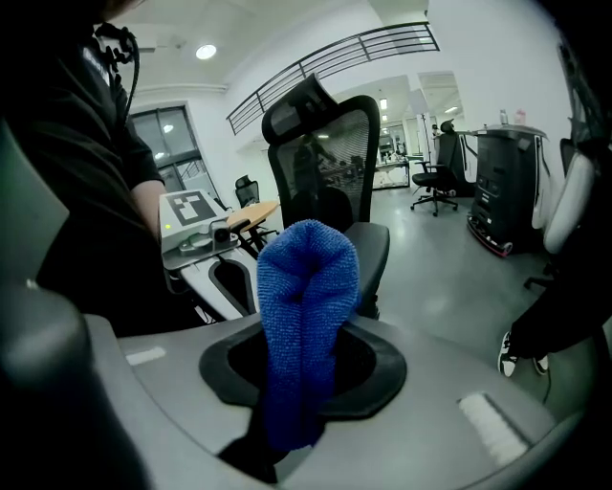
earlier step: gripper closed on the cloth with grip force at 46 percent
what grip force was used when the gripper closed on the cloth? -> the grip force was 46 percent.
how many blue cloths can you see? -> just one
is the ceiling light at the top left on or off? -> it's on, glowing bright white.
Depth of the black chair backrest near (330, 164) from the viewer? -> about 17.9 in
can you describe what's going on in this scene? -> it's a fisheye view of a bright indoor space with white walls, a grey floor and several office chairs. a blue cloth is held up close to the camera in front of a black mesh chair, and someone in dark clothes stands on the left. there's a railing along an upper level at the back and a big dark machine-like unit on the right.
